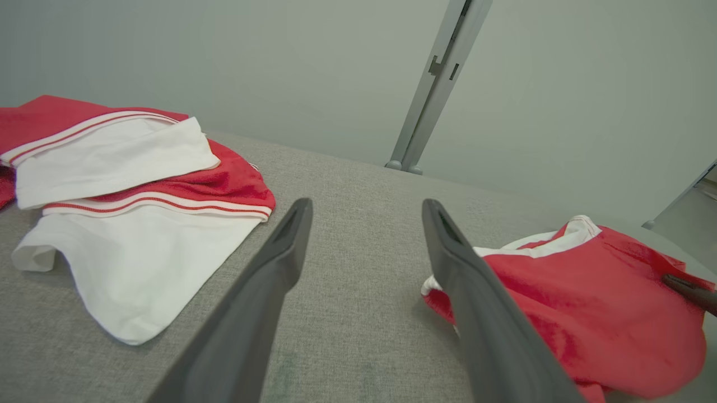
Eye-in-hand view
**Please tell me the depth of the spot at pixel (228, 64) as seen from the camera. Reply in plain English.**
The camera is 54.9 cm from the spot at pixel (228, 64).

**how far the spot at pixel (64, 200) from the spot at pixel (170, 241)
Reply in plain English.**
Approximately 8.1 cm.

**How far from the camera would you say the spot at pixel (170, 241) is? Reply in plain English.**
Depth: 19.0 cm.

